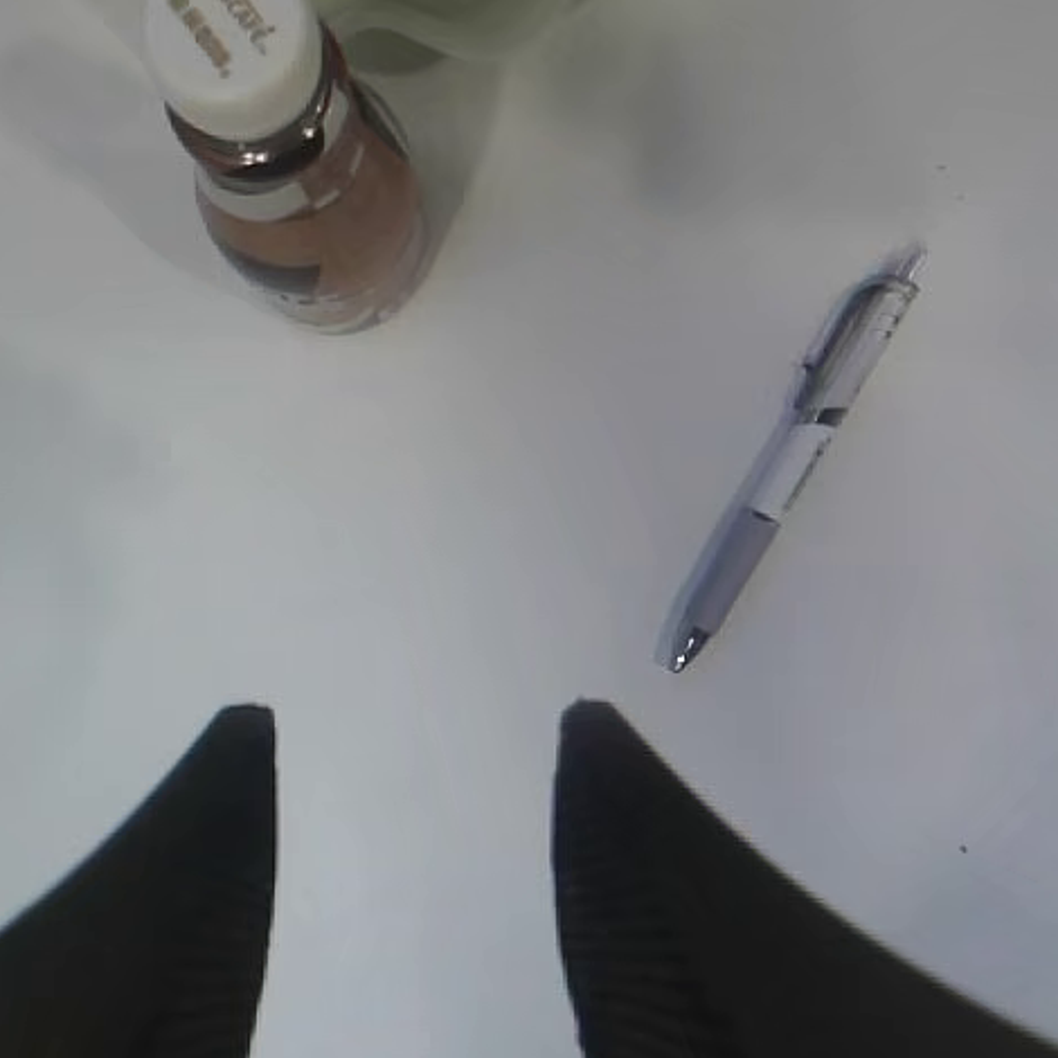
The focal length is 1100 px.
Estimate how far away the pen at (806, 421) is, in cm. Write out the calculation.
Actual size ≈ 14.4 cm
Edge pixels: (673, 650), (908, 248)
Size in the image = √((908 - 673)² + (650 - 248)²) = 466 px
Depth = focal length × actual size / size in the image = 1100 × 14.4 / 466 = 34.0 cm
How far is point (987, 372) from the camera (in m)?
0.343
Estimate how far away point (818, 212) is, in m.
0.349
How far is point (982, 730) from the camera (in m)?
0.342
